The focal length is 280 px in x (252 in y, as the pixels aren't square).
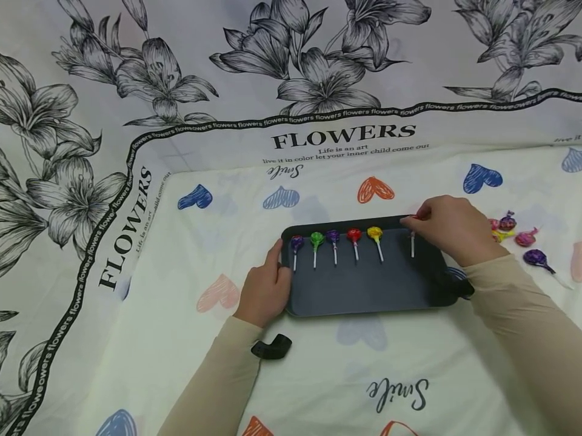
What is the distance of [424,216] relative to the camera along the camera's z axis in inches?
19.02

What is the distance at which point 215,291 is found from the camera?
51.8 cm

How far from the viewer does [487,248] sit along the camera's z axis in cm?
37.4

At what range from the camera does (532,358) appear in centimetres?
33.2

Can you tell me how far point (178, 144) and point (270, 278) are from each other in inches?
15.85

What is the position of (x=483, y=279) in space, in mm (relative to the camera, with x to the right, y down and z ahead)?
(232, 83, 352)

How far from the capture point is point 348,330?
45.9cm

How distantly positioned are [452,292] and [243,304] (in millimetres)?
322

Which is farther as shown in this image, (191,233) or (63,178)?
(191,233)

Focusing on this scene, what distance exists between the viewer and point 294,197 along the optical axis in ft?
2.085

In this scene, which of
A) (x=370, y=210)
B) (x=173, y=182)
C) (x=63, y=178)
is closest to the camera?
(x=63, y=178)

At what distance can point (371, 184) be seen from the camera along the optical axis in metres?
0.631

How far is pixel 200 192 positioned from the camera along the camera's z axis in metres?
0.665

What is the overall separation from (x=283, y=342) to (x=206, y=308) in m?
0.158

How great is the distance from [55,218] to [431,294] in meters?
0.591

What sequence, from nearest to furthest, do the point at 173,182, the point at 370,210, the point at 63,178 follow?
the point at 63,178 < the point at 370,210 < the point at 173,182

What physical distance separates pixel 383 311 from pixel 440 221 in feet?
0.604

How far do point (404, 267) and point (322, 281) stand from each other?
142mm

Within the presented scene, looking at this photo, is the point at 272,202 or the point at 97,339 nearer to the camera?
the point at 97,339

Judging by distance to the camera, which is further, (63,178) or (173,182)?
(173,182)

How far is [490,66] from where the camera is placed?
0.460m

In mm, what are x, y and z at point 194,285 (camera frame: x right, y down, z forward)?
(-183, 142, 531)

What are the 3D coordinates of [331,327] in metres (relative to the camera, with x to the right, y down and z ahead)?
(0.065, 0.198, 0.466)
